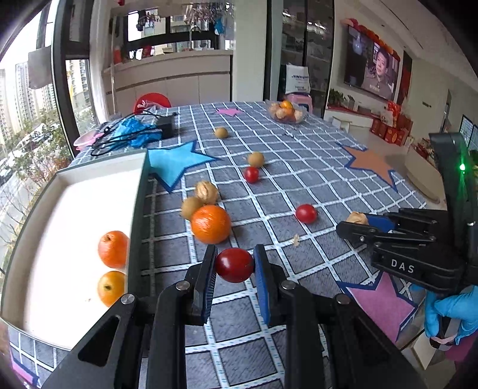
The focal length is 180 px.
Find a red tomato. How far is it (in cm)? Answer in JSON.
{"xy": [235, 265], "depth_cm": 10.4}
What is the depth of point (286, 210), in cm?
21.9
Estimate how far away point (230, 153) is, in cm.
32.2
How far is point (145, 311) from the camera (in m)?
0.06
